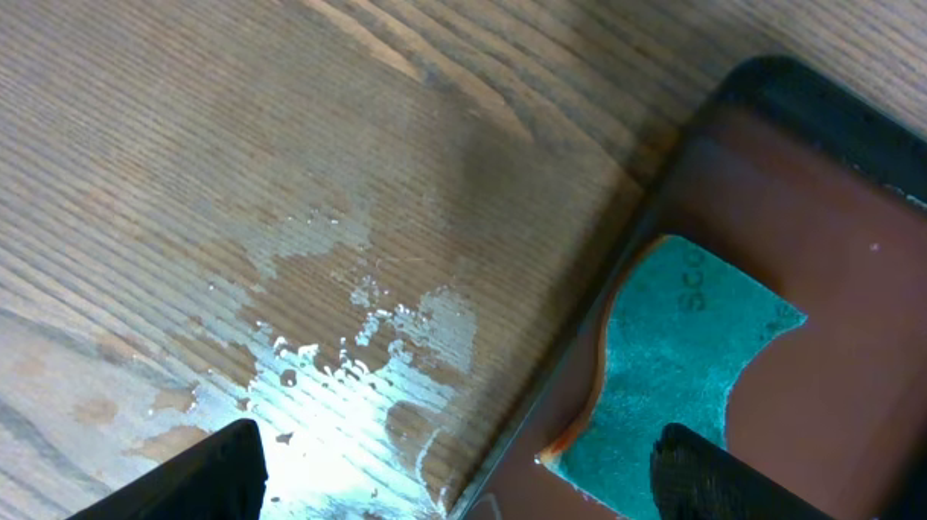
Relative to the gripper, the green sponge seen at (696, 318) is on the right.
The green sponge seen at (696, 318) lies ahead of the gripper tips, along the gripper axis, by 0.11 m.
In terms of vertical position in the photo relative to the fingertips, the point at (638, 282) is further up.
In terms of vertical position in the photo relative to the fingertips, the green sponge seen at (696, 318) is further up.
